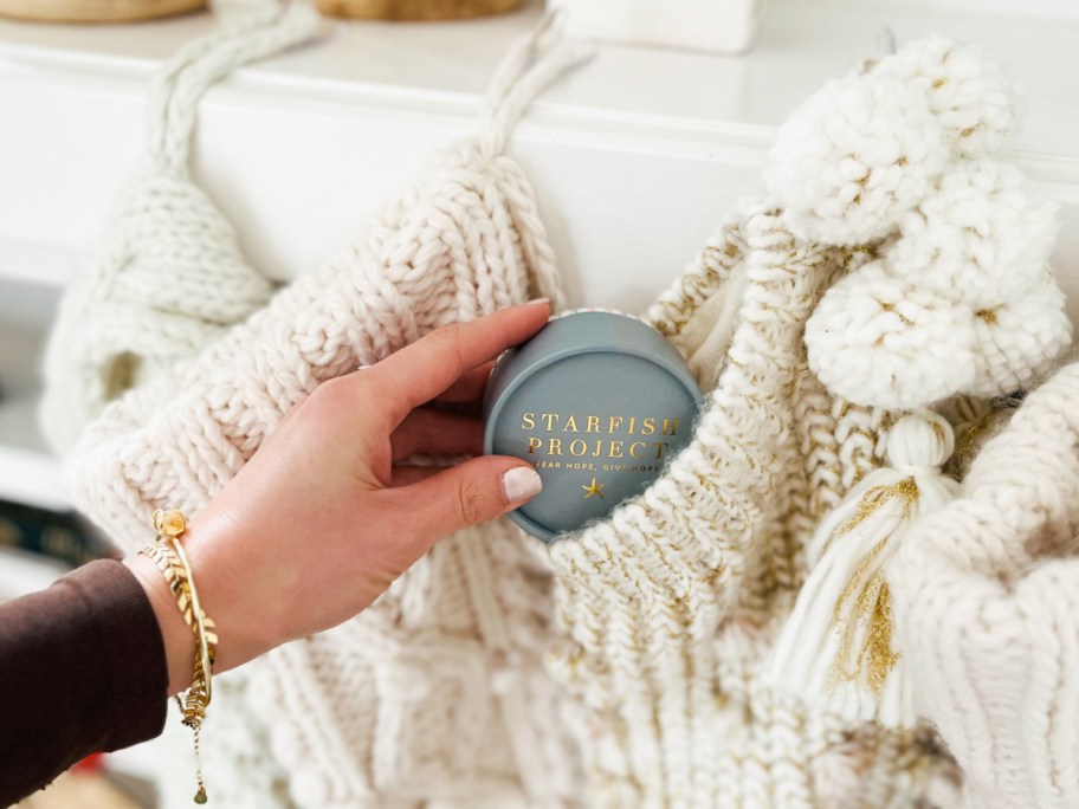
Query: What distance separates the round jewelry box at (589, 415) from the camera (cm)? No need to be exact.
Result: 46
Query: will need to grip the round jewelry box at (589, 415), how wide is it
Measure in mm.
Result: 90
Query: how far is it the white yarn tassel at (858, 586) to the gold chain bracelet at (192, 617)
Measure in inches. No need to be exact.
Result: 10
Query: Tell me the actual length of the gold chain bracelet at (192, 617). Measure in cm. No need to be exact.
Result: 11
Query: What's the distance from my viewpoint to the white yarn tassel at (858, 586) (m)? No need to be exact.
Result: 0.45
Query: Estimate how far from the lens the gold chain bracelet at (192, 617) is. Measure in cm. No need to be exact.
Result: 44
